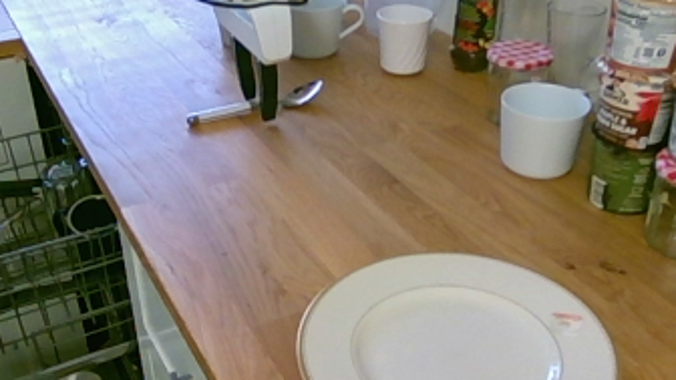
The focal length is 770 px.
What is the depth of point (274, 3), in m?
0.879
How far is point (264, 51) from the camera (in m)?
0.891
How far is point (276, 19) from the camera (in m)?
0.881
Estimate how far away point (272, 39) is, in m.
0.888
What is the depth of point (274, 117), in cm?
99.8
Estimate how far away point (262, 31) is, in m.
0.880
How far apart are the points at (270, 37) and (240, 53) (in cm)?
15.4
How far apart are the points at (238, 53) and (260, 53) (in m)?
0.145
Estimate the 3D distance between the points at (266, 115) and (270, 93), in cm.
3.3
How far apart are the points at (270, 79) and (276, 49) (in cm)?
6.8
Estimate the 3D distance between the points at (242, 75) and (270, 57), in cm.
15.8
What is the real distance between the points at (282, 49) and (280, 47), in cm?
0.4
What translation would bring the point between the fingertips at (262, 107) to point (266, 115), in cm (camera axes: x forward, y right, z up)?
-4.6, 0.9, -1.7
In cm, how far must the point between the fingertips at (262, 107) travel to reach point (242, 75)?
5.4
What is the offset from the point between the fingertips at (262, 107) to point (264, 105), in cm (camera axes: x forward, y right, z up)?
-5.8, 0.8, -0.6
